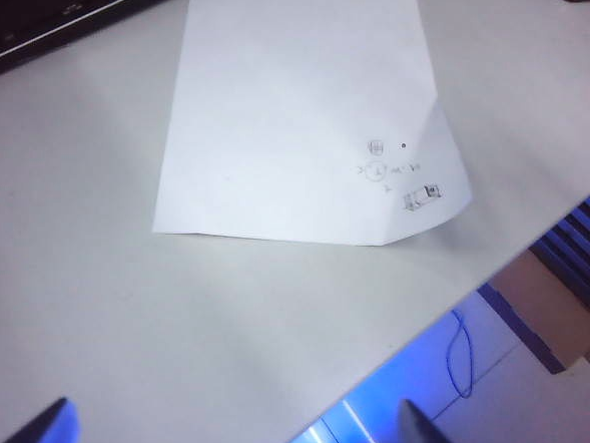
Q1. If the gripper moves 0.16 m in the direction it points, is it still short of the paper at (311, 134), or not?
A1. Yes.

Q2. Relative to my gripper, is the keyboard at (3, 22) on the left or the right?
A2. Left.

Q3. Do you need to move left to be aligned with the paper at (311, 134)?
A3. No.

